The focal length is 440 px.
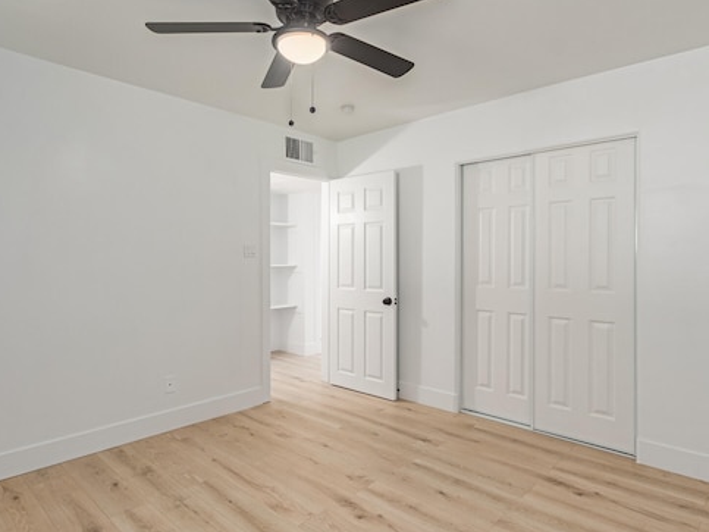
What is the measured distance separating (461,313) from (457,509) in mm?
1797

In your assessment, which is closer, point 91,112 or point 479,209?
point 91,112

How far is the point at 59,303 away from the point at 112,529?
1459mm

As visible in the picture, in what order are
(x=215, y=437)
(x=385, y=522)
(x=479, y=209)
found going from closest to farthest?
(x=385, y=522)
(x=215, y=437)
(x=479, y=209)

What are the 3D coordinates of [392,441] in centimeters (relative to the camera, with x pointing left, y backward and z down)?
(-27, -326, 127)

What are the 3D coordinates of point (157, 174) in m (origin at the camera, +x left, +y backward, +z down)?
(1.51, -3.27, -0.70)

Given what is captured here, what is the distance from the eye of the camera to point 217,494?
2.46 meters

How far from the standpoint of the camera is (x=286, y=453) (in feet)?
9.90

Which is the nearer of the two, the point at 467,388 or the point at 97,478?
the point at 97,478

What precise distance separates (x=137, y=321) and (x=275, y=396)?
1.60 meters

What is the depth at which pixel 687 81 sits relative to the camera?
9.43ft

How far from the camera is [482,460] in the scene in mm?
3005

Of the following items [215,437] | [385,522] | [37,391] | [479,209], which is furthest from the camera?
[479,209]

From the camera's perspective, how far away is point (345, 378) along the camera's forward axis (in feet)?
14.9

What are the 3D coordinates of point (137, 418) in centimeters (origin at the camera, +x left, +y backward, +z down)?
(160, -316, 112)

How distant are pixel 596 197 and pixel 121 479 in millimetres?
3638

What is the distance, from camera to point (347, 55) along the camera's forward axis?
2.18 meters

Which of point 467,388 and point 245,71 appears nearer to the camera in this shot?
point 245,71

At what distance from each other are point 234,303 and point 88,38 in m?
2.17

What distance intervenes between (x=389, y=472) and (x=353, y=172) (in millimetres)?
2883

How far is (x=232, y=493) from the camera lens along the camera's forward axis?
2.49 meters

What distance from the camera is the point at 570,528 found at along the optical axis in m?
2.29

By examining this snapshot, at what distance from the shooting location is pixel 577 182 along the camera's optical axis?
3.33 m
